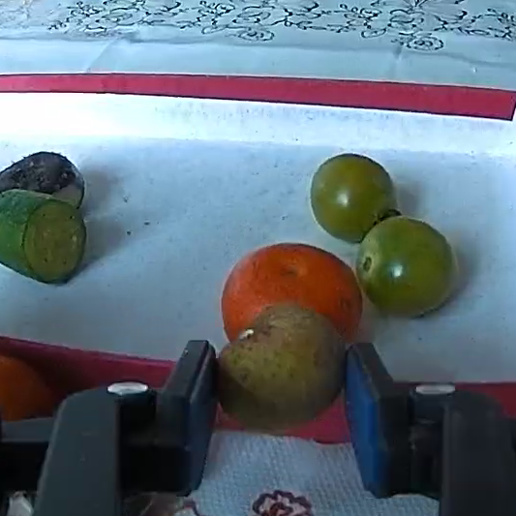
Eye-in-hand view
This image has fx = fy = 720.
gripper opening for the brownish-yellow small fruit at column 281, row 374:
2.7 centimetres
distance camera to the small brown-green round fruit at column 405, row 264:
23.5 centimetres
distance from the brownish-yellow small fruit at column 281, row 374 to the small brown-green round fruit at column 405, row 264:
11.3 centimetres
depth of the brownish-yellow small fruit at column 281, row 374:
13.0 centimetres
